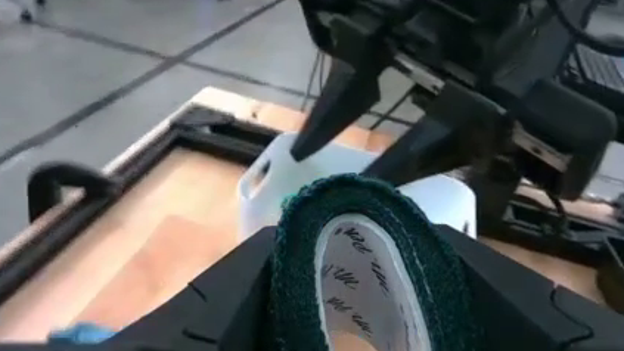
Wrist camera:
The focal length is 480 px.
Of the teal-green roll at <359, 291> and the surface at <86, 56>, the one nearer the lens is the teal-green roll at <359, 291>.
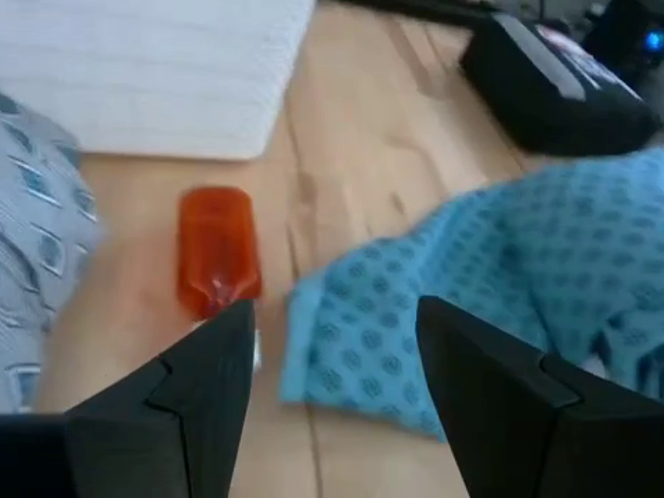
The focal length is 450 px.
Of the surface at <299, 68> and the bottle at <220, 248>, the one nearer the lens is the bottle at <220, 248>.
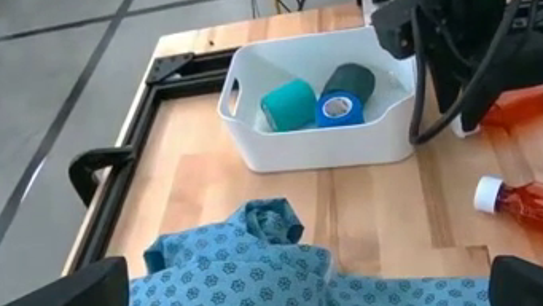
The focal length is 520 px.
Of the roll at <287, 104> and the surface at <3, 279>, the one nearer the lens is the roll at <287, 104>.
